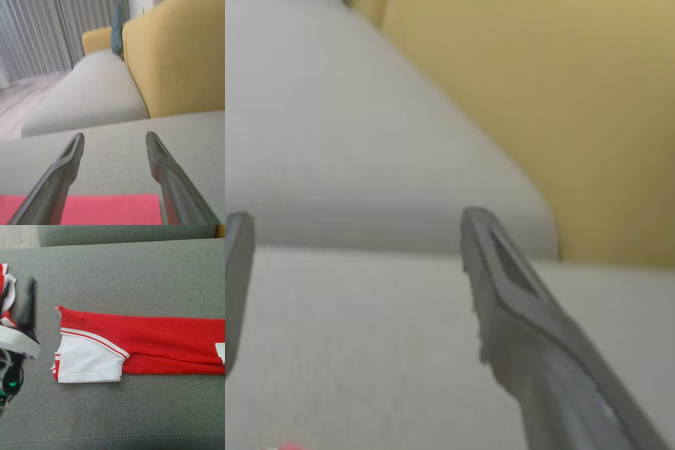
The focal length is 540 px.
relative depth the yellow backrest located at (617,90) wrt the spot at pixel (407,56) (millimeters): -610
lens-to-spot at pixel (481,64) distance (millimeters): 1067
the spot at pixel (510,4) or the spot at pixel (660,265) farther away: spot at pixel (510,4)
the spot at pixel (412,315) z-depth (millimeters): 413
